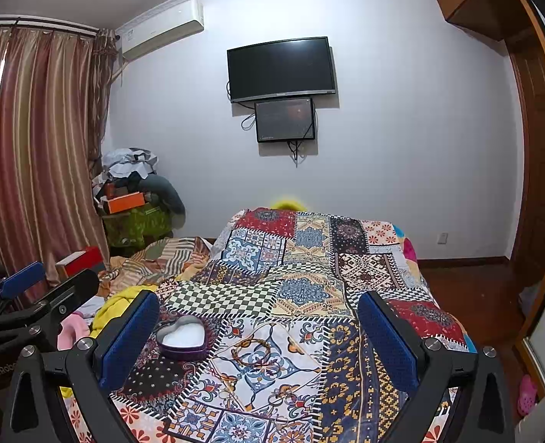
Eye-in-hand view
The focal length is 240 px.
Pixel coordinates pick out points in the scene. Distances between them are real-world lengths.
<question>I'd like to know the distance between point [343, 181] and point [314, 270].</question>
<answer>Straight line: 42.0 in.</answer>
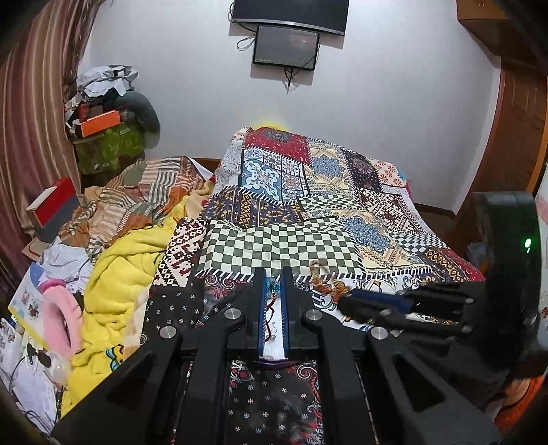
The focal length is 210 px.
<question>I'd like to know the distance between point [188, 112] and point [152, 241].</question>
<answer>Straight line: 51.0 in.</answer>
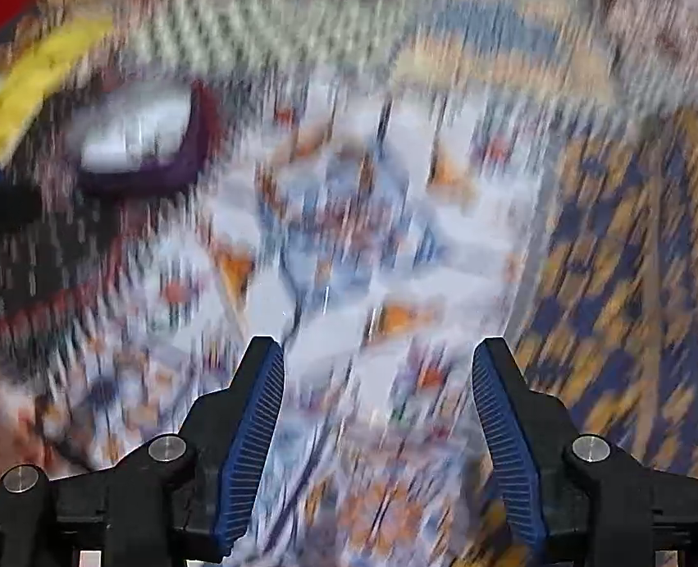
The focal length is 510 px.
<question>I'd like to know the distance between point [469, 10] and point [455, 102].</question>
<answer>Straight line: 5.8 in.</answer>
